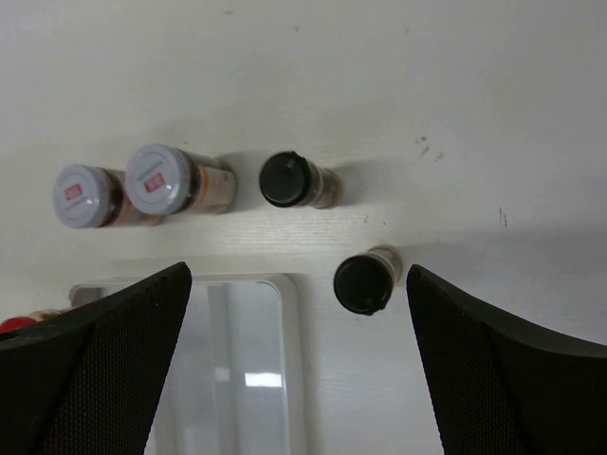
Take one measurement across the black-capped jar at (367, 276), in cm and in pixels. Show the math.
Real size ≈ 3.8 cm
Endpoints: (341, 263), (392, 289)
Size in pixels = √((392 − 341)² + (289 − 263)²) = 57 px
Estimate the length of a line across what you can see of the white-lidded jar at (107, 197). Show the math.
Real size ≈ 5.5 cm
Endpoints: (107, 169), (107, 226)
Size in pixels = 226 − 169 = 57 px
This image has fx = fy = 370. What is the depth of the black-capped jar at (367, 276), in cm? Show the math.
Distance = focal length × real size ÷ size in pixels = 370 × 3.8 ÷ 57 = 24.7 cm
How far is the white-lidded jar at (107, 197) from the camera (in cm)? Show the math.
Distance = focal length × real size ÷ size in pixels = 370 × 5.5 ÷ 57 = 35.7 cm
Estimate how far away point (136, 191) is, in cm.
32.4
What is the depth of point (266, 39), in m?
0.39
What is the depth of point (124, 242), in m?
0.45
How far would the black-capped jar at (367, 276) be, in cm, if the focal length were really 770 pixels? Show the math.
Distance = focal length × real size ÷ size in pixels = 770 × 3.8 ÷ 57 = 51.3 cm
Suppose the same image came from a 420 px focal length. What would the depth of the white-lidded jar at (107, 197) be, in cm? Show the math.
Distance = focal length × real size ÷ size in pixels = 420 × 5.5 ÷ 57 = 40.5 cm
